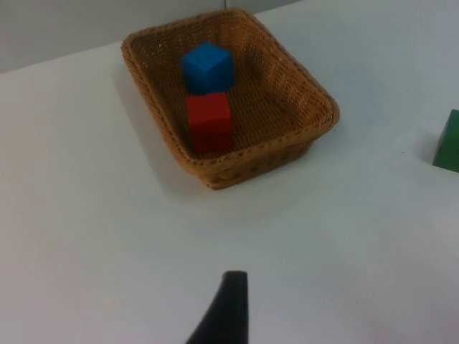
<question>If the camera pans steadily, which direction, right or left, makes the green cube at <447, 155> drop out of view soonest? Return JSON.</question>
<answer>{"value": "left"}</answer>
<question>If an outpainting tool extended the scene outward past the green cube at <447, 155>, away from the blue cube at <208, 66>, which border would grow, right or left? Return JSON.</question>
<answer>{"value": "right"}</answer>
<question>To photograph it on a seamless paper sweep, which of the red cube at <209, 114> or the basket at <282, 110> would need the longer sheet? Return JSON.</question>
<answer>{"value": "the basket"}</answer>
<question>Would a sleeve tailored to the red cube at <209, 114> be too loose on the basket at <282, 110>? Return JSON.</question>
<answer>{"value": "no"}</answer>
